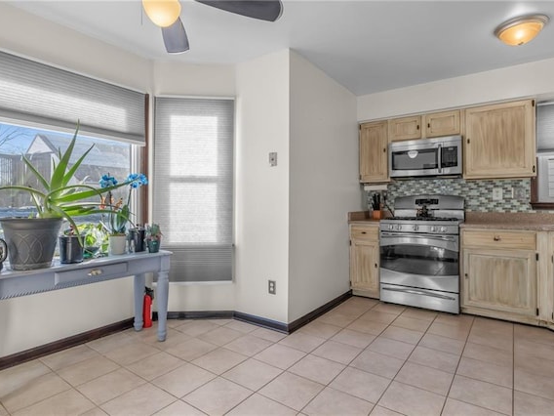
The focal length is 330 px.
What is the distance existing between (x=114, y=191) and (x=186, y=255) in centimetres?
87

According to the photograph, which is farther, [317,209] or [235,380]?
[317,209]

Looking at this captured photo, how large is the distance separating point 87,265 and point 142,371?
0.79 meters

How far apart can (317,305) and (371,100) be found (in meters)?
2.56

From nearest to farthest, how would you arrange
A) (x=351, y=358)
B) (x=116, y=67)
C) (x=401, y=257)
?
(x=351, y=358), (x=116, y=67), (x=401, y=257)

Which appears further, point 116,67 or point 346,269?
point 346,269

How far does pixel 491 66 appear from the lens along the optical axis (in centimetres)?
325

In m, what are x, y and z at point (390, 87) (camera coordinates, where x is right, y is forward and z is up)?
(1.33, 3.80, 1.41)

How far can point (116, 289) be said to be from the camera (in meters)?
2.84

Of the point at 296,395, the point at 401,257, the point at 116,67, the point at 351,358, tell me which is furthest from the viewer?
the point at 401,257

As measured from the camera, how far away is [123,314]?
9.48 ft

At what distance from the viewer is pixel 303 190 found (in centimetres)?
307

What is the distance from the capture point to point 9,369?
2.18 meters

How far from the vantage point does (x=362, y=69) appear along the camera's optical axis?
3317mm

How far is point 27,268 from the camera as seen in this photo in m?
1.92

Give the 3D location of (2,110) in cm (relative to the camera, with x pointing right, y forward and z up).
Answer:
(-183, 217, 65)

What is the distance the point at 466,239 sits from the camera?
3.24 m

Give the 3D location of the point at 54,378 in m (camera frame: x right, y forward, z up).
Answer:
(-1.42, 2.08, -1.08)

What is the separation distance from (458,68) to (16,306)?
4.32 m

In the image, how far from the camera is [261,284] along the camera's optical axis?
302cm

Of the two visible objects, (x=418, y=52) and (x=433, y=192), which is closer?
(x=418, y=52)

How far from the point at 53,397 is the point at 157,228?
1270 mm

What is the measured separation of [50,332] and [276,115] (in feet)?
8.11
